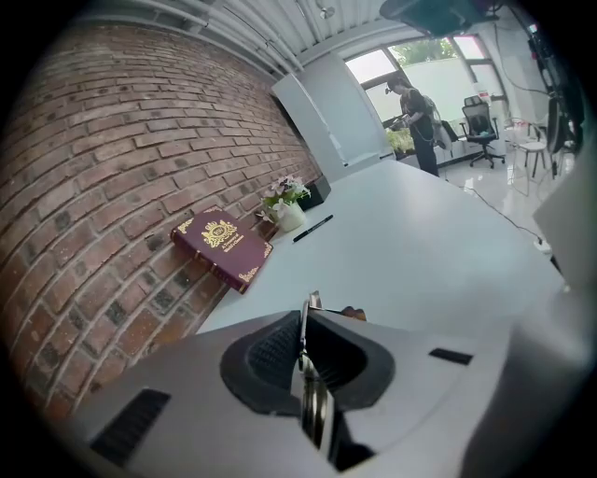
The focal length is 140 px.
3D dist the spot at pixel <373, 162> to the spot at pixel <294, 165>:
828 mm.
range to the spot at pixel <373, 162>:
1219 mm.
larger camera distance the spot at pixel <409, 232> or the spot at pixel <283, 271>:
The spot at pixel <283, 271>.
